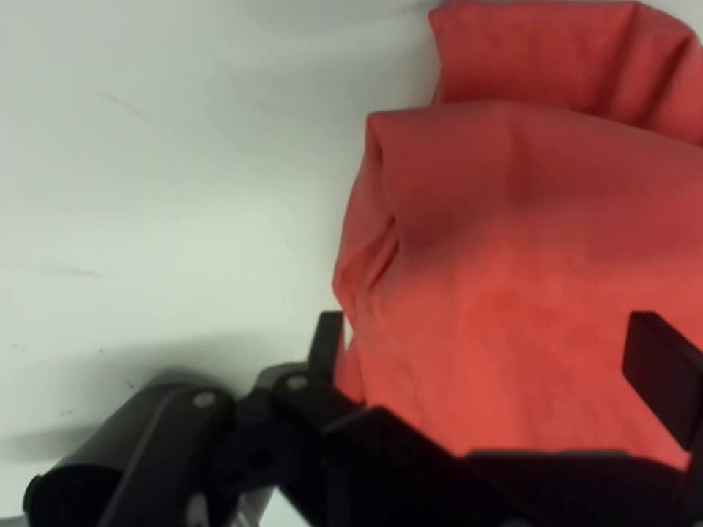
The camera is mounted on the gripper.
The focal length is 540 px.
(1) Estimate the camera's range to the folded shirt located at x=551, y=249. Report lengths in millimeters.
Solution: Depth: 199 millimeters.
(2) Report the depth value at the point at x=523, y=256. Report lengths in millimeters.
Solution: 203 millimeters or so.
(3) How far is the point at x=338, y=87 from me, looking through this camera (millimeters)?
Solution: Close to 254 millimeters.
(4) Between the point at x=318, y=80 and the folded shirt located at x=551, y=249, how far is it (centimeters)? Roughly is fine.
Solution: It comes to 13 centimeters.
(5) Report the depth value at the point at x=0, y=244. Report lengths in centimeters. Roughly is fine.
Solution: Around 33 centimeters.
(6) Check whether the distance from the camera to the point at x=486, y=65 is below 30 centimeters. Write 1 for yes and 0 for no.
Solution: 1
